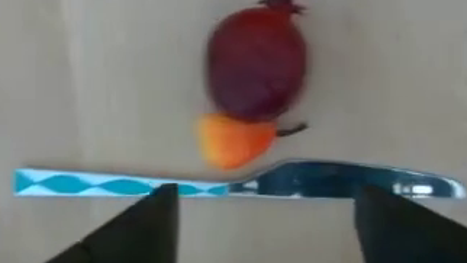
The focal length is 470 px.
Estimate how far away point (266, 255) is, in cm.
23.5
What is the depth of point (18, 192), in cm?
25.7
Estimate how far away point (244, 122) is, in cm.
20.1
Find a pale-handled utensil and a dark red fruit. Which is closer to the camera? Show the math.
Pale-handled utensil: pixel (232, 185), depth ≈ 23.3 cm
Dark red fruit: pixel (257, 64), depth ≈ 18.3 cm
Comparison: 18.3 < 23.3
Answer: dark red fruit
